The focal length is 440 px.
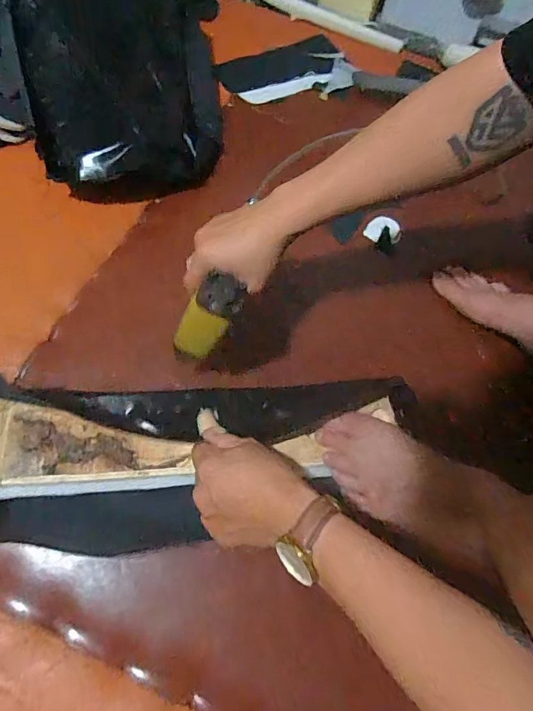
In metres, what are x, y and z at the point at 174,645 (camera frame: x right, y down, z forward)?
(-0.090, 0.262, 0.481)

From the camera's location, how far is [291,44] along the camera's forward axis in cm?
81.8

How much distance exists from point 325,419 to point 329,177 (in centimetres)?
26.2

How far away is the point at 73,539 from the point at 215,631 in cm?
16.3

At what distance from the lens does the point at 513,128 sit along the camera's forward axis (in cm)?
32.6

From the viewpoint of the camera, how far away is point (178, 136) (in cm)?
64.5

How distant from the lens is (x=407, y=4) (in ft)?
2.692

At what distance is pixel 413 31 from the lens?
84.9cm

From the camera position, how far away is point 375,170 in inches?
14.13

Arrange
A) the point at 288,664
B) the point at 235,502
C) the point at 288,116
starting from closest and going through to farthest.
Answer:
the point at 235,502 < the point at 288,664 < the point at 288,116

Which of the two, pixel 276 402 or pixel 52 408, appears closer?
pixel 52 408

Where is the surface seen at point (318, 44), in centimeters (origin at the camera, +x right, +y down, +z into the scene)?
(11.1, -65.7, 82.1)

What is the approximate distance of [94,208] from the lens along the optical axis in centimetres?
61.5

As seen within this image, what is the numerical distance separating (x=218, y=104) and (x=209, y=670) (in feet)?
2.590

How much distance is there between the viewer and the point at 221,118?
71.5cm

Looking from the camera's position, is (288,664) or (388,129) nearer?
(388,129)

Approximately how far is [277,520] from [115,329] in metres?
0.310

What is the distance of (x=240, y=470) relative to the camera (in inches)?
16.30

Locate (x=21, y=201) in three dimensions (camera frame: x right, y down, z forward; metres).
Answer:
(-0.363, -0.231, 0.592)

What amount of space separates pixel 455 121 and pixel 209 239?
236mm

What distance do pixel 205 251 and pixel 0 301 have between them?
34.7 cm

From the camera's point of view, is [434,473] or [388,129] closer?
[388,129]

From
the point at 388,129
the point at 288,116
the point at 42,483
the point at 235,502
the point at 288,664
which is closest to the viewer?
the point at 388,129
